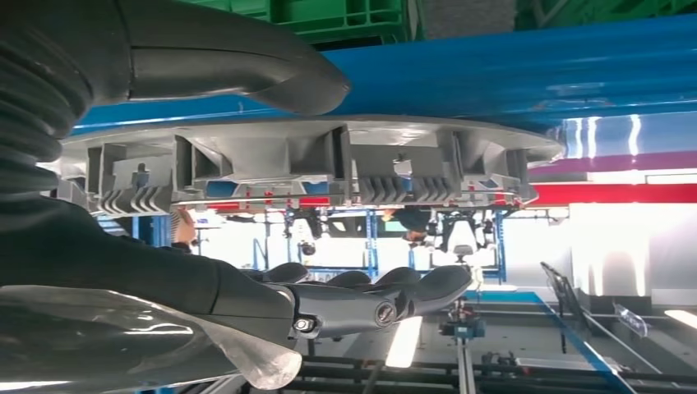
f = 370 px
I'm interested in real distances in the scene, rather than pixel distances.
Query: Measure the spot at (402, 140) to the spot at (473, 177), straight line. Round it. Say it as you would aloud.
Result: three inches
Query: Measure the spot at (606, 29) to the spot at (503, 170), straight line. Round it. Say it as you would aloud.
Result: five inches
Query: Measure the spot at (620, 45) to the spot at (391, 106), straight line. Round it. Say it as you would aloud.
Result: five inches
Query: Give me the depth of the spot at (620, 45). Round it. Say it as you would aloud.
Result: eight inches
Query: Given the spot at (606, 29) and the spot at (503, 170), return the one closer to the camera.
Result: the spot at (606, 29)
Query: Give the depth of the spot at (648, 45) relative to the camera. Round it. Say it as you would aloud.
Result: eight inches
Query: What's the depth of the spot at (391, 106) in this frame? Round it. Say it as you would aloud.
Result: ten inches
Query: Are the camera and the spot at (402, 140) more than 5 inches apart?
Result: yes
